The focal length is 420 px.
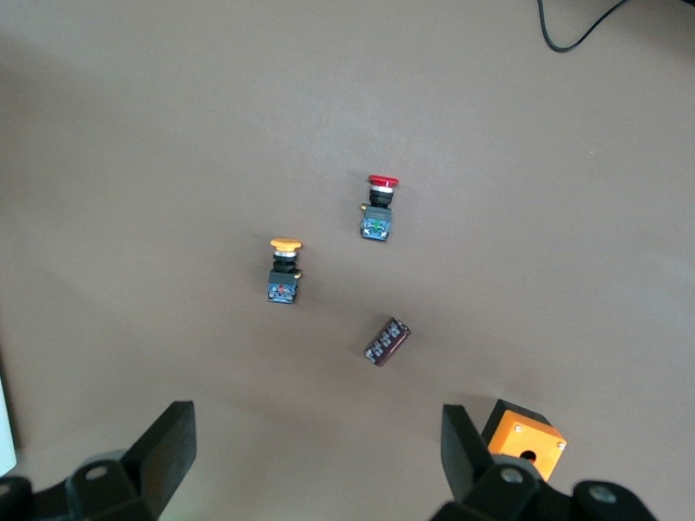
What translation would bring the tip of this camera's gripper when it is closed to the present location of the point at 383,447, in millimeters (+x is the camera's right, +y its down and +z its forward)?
(58, 203, 428)

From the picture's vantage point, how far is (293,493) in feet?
1.987

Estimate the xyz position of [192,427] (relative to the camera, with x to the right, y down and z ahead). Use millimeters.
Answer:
(-62, 65, 165)

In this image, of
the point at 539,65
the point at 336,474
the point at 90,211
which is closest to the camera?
the point at 539,65

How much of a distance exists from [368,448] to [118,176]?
1.648ft

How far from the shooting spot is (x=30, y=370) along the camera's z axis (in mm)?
589

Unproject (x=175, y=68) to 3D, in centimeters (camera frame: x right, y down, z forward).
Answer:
(-22.0, -24.4, 52.5)

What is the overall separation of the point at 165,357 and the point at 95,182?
0.252 meters

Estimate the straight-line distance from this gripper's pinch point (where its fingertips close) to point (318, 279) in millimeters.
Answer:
398

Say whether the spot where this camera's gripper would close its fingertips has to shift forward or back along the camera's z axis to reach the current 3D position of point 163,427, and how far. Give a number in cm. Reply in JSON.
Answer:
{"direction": "back", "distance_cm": 3.6}

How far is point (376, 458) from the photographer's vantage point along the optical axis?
23.40 inches

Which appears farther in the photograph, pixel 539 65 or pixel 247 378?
pixel 247 378

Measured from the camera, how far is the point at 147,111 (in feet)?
1.750

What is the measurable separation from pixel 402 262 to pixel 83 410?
50.0 centimetres

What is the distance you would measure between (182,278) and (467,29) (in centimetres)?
48.2

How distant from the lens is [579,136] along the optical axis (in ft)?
1.718

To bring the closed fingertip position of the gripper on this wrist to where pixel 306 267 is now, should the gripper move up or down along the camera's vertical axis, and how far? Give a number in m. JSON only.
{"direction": "up", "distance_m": 0.053}

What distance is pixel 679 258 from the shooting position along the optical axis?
1.780 ft

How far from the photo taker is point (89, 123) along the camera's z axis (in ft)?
1.763

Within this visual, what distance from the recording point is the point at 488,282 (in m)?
0.554

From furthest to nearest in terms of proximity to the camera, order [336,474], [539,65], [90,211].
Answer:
[336,474] → [90,211] → [539,65]

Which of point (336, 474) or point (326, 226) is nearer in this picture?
point (326, 226)

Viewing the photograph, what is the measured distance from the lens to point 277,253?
0.527 meters

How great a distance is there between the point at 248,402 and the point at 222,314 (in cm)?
13.0

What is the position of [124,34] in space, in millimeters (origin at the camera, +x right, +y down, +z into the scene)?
(-283, -285, 520)

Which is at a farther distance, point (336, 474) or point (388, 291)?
point (336, 474)

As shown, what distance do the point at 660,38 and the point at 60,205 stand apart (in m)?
0.788
